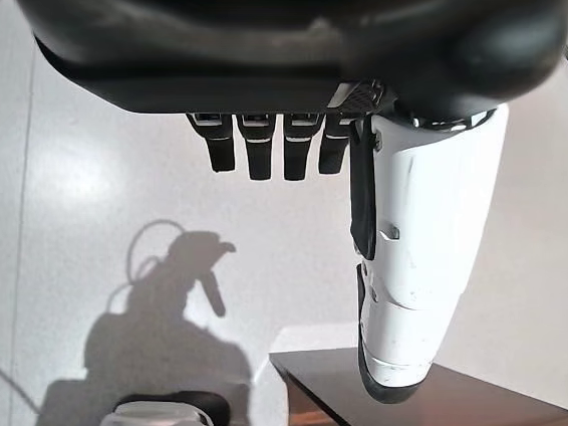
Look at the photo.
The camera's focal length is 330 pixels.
Q: Please verify whether the lens is less than 20 cm from the surface at x=523, y=419. (yes/no)
A: no
Q: Tell me the distance from the viewpoint to the surface at x=313, y=239. (Unit: cm)
A: 68.9
Q: The surface at x=329, y=248: how much farther than the surface at x=243, y=419 in cm?
A: 13.9
